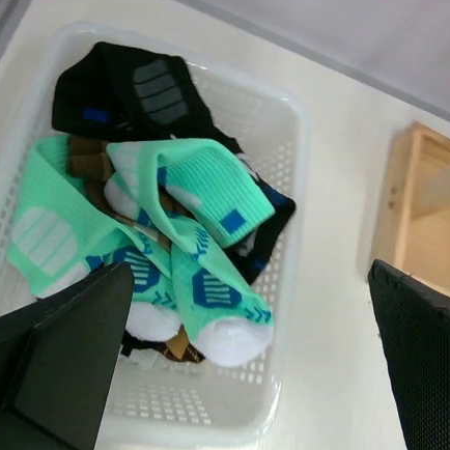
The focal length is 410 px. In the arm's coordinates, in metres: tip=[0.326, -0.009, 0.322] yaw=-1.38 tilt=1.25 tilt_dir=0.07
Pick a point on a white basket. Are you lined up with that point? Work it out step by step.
White basket: at (168, 404)
Where the gripper would land, going straight down: (157, 329)
Gap right in the image ≈ 0.013 m
Gap up in the image ≈ -0.063 m
Image right, in the arm's axes = (cos(yaw), sin(yaw)) = (cos(-1.38), sin(-1.38)) = (0.190, -0.982)
Image up, in the arm's axes = (-sin(yaw), cos(yaw)) = (0.982, 0.190)
Move = gap right × image right + gap up × image up = 0.013 × (0.190, -0.982) + (-0.063) × (0.982, 0.190) = (-0.059, -0.025) m
Target = tip + move = (0.326, -0.009) + (-0.059, -0.025) = (0.267, -0.034) m
Distance to move = √((-0.059)² + (-0.025)²) = 0.064 m
Lined up (within 0.02 m)? 0.064 ≥ 0.02, so no
